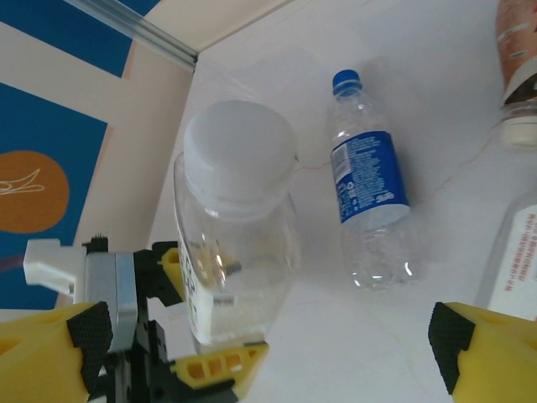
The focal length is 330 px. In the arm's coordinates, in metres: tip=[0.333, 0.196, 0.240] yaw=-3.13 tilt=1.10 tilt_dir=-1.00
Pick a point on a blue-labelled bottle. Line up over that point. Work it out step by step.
Blue-labelled bottle: at (369, 180)
Going straight down, the gripper lands at: (493, 329)
Error right in the image ~ -0.055 m
Error up in the image ~ 0.121 m
Image right, in the arm's axes = (cos(yaw), sin(yaw)) = (cos(-3.13), sin(-3.13)) = (-1.000, -0.012)
Image up, in the arm's axes = (-sin(yaw), cos(yaw)) = (0.012, -1.000)
Move = error right * image right + error up * image up = -0.055 * (-1.000, -0.012) + 0.121 * (0.012, -1.000) = (0.056, -0.120) m
New position = tip + move = (0.333, 0.196) + (0.056, -0.120) = (0.389, 0.076) m
Length of the move = sqrt(0.056**2 + (-0.120)**2) = 0.132 m
Already lined up (within 0.02 m)? 0.132 >= 0.02, so no
